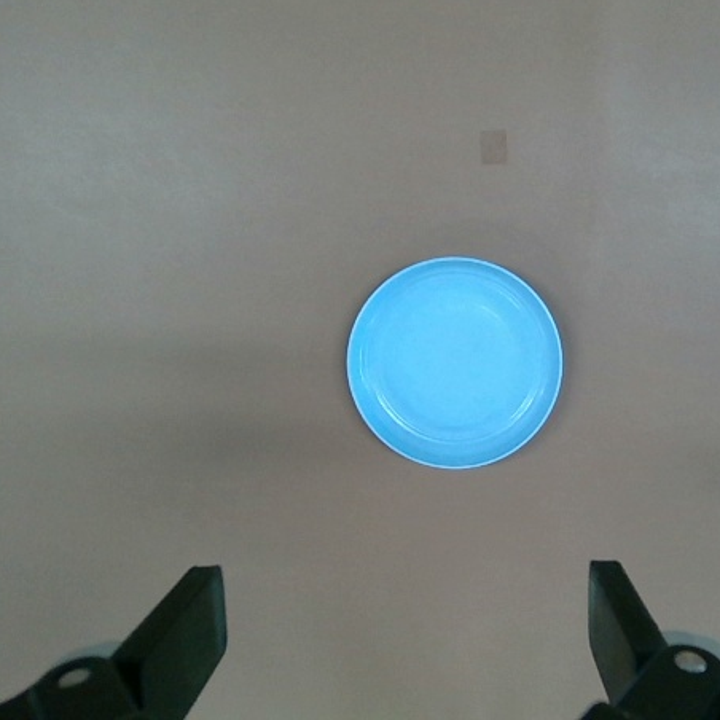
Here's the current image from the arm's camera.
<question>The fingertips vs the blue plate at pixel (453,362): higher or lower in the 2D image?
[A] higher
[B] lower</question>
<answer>B</answer>
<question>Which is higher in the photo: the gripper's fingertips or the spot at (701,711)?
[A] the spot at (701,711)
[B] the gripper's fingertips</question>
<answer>B</answer>
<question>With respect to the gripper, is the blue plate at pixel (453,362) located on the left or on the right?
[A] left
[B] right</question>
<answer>B</answer>
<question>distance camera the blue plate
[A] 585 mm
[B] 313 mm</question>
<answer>A</answer>
